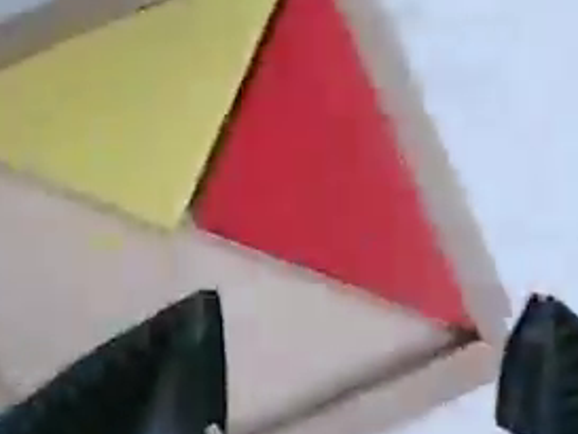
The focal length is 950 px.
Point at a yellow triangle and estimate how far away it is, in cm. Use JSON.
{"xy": [121, 87], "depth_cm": 21.9}
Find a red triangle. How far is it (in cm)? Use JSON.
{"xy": [312, 151], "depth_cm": 22.0}
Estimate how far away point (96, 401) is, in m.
0.106
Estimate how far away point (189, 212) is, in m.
0.221
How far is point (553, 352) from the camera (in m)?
0.115
